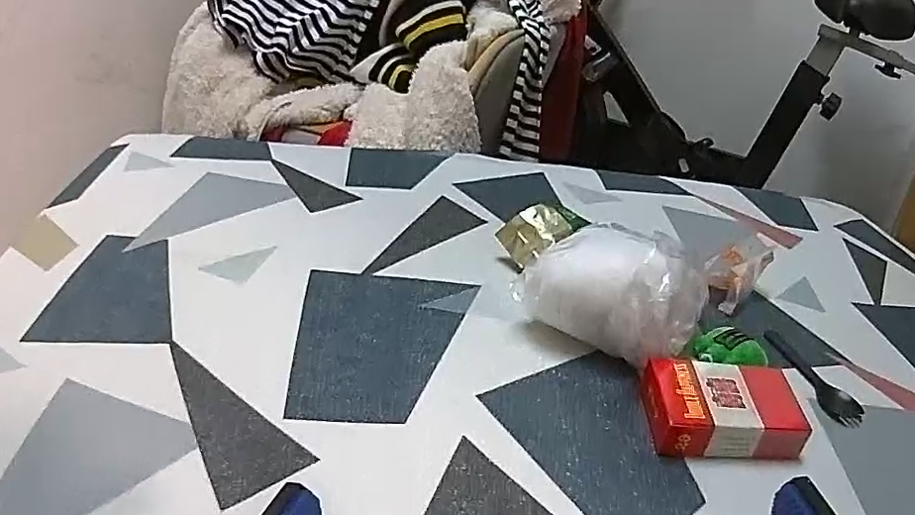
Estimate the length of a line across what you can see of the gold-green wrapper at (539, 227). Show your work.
Physical size ≈ 5.6 cm
Endpoints: (506, 250), (567, 209)
Size in pixels = √((567 − 506)² + (250 − 209)²) = 73 px
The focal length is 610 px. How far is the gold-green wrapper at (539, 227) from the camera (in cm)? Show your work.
Distance = focal length × physical size ÷ size in pixels = 610 × 5.6 ÷ 73 = 46.8 cm
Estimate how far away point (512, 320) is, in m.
0.392
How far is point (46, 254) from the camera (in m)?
0.347
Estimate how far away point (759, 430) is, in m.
0.306
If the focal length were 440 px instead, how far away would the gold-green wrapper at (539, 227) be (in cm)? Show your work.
Distance = focal length × physical size ÷ size in pixels = 440 × 5.6 ÷ 73 = 33.8 cm
